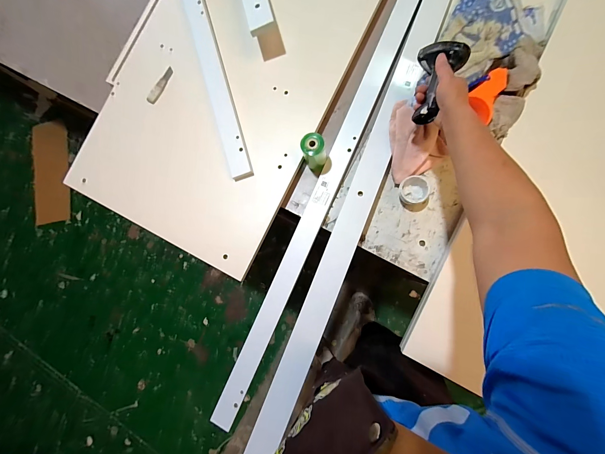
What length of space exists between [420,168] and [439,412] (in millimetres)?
483

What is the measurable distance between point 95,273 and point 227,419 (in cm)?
125.8

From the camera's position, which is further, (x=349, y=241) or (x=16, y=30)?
(x=16, y=30)

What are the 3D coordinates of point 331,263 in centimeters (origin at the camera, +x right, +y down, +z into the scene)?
(5.9, 7.5, 55.2)

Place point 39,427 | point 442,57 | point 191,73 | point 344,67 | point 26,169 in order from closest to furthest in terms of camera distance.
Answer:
point 442,57 < point 344,67 < point 191,73 < point 39,427 < point 26,169

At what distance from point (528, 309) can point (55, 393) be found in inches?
75.79

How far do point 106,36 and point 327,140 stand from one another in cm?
64.2

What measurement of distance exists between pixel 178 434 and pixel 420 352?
4.217ft

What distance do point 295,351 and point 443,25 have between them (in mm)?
776

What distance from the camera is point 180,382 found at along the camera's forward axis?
50.31 inches

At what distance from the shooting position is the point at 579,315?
0.197 meters

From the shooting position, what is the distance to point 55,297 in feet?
4.595

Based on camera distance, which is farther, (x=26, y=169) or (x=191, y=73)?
(x=26, y=169)

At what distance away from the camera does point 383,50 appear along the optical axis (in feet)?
2.011

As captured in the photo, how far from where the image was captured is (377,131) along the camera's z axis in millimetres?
572

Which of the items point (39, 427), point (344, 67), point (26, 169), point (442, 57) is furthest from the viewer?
point (26, 169)

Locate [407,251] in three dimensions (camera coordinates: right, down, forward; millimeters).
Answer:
(224, 53, 577)

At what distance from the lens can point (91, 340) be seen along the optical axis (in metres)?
1.344

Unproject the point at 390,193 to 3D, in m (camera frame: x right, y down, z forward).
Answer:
(0.195, -0.073, 0.596)

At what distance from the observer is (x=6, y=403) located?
130.8cm

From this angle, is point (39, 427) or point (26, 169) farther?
point (26, 169)

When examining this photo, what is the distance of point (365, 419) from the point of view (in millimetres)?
229

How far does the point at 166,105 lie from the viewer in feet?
2.295
